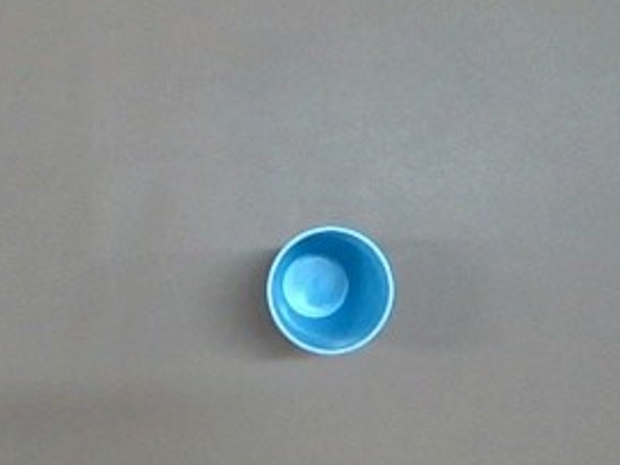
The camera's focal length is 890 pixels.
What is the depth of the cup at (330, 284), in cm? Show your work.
Real size ≈ 8.5 cm
Endpoints: (330, 226), (330, 354)
Apparent size = 354 - 226 = 128 px
Depth = focal length · real size / apparent size = 890 · 8.5 / 128 = 59.1 cm
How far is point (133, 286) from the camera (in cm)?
65.4
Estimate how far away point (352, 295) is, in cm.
62.8
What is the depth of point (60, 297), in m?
0.655
